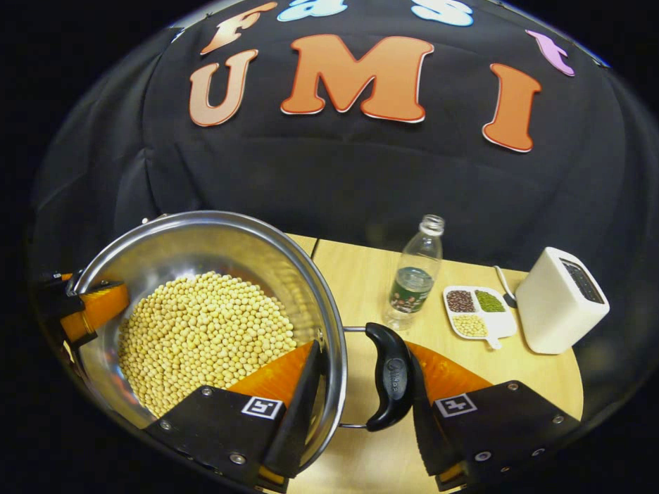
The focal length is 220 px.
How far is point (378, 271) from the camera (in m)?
0.492
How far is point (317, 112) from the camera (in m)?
0.460
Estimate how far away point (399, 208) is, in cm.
60.2
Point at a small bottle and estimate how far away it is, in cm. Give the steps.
Pixel: (421, 255)
Edge pixels: (397, 265), (434, 279)
Size in pixels = √((434 − 397)² + (279 − 265)²) = 40 px
True size ≈ 5.4 cm
Distance = focal length × true size / size in pixels = 220 × 5.4 / 40 = 29.7 cm
